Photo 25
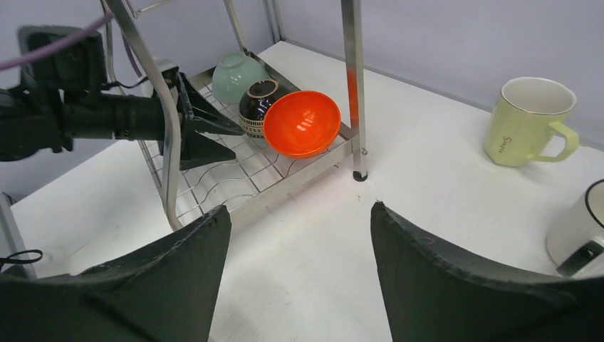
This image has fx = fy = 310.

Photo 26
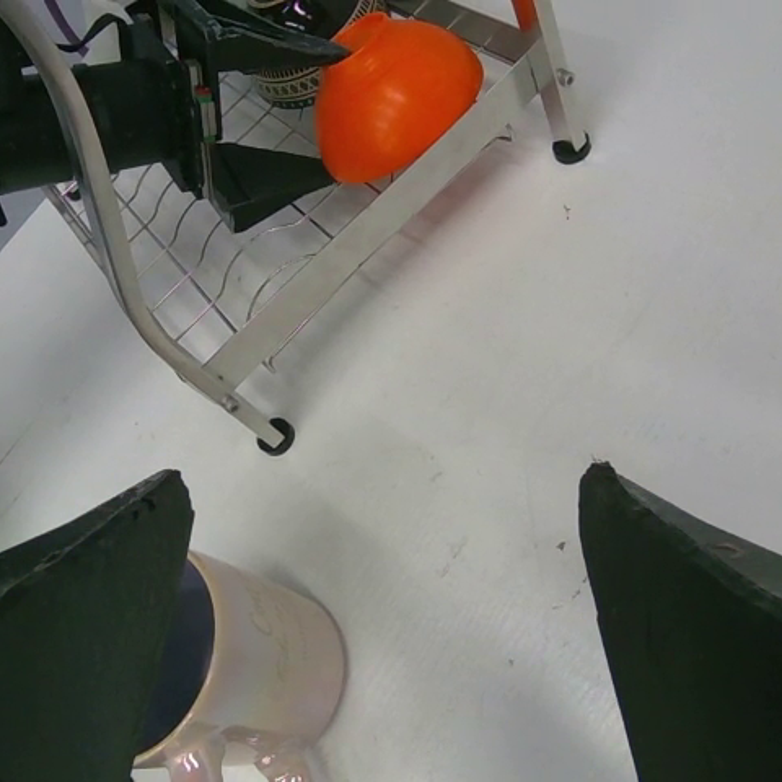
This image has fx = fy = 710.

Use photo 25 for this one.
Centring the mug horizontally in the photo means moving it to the left.
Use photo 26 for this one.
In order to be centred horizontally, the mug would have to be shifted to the right.
